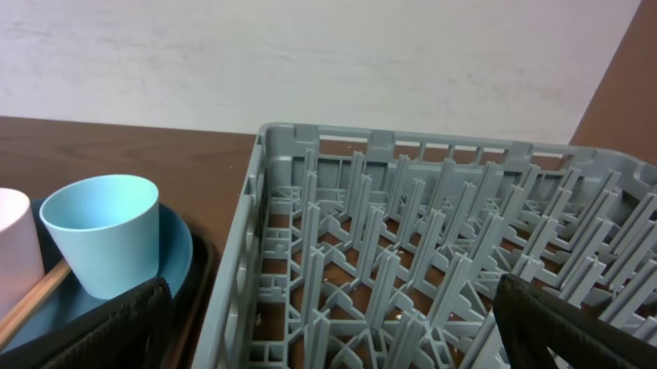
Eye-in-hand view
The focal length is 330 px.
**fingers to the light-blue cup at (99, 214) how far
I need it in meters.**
0.26 meters

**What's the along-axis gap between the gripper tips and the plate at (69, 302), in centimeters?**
13 centimeters

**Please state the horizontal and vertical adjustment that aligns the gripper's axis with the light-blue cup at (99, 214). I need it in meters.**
0.19 meters to the left / 0.07 meters down

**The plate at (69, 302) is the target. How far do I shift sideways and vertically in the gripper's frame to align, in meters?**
0.21 meters to the left / 0.13 meters down

